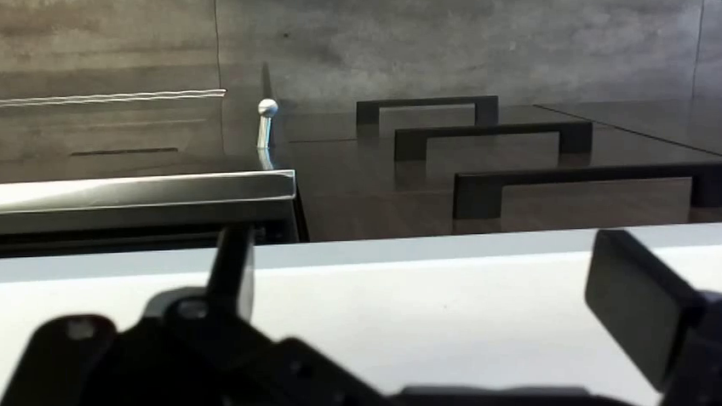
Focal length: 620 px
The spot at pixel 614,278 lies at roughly 15 cm from the camera.
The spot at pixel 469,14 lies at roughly 116 cm from the camera.
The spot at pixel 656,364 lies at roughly 14 cm from the camera.
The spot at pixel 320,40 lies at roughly 113 cm from the camera.
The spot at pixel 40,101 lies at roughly 93 cm from the camera.
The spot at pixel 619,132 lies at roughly 81 cm from the camera.
